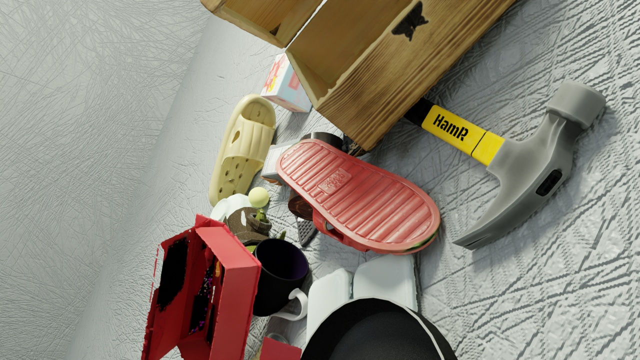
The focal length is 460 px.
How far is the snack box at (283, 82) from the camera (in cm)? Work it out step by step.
Edge pixels: (277, 54), (307, 112)
Physical size: about 12.8 cm
Apparent size = sqrt((307 - 277)^2 + (112 - 54)^2) = 65 px
Distance from the camera = focal length * physical size / apparent size = 460 * 12.8 / 65 = 90.6 cm
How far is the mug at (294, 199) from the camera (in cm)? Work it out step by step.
Edge pixels: (327, 132), (292, 213)
Physical size: about 13.1 cm
Apparent size = sqrt((327 - 292)^2 + (213 - 132)^2) = 88 px
Distance from the camera = focal length * physical size / apparent size = 460 * 13.1 / 88 = 68.5 cm
